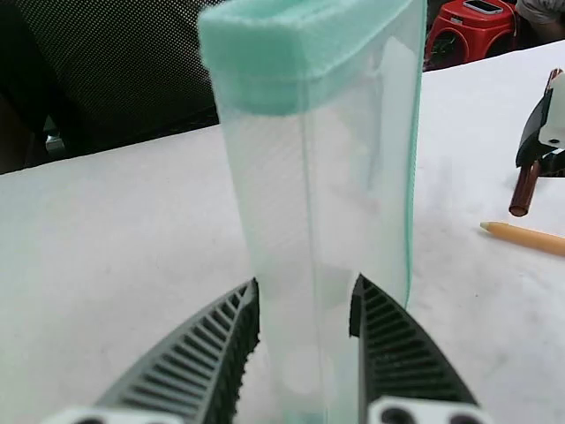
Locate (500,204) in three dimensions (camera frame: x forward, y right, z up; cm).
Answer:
(31.4, 17.0, 0.8)

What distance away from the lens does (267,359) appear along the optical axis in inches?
9.84

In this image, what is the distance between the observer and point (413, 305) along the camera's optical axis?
0.864ft

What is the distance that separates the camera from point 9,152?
3.745 ft

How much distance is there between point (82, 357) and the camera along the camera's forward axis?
0.271 meters

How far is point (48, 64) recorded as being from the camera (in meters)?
0.555

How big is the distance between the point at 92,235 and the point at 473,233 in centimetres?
31.7

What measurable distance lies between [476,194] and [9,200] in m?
0.446

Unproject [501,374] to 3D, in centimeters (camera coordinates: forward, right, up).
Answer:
(22.5, 12.3, -9.0)

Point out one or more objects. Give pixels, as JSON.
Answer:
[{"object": "upright translucent mint-trimmed pouch", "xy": [327, 177]}]

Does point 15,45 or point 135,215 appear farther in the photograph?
point 15,45

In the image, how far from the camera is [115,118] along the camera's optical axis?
62.3 centimetres

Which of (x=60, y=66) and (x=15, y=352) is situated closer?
(x=15, y=352)

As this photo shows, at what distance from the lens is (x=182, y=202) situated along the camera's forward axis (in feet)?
1.212

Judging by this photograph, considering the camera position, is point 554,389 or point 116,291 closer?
point 554,389

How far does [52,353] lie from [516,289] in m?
0.315

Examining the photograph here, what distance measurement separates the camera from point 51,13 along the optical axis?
0.504 m

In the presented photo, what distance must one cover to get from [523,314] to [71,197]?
398 mm
